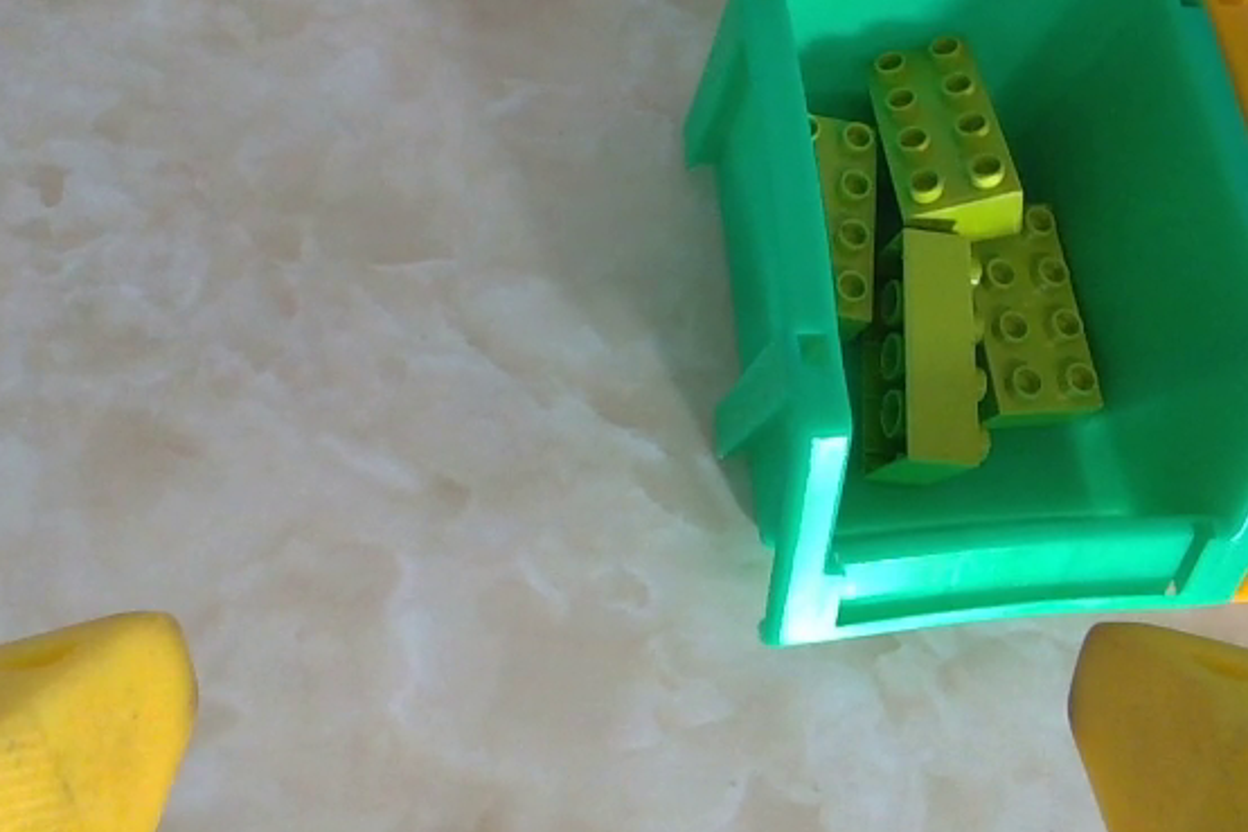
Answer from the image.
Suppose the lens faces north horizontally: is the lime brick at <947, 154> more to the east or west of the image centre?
east
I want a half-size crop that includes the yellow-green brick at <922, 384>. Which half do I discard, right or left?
left
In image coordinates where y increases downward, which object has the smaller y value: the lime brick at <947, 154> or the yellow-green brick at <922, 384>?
the lime brick
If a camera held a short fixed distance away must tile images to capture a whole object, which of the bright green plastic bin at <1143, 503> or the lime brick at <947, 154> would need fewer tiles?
the lime brick
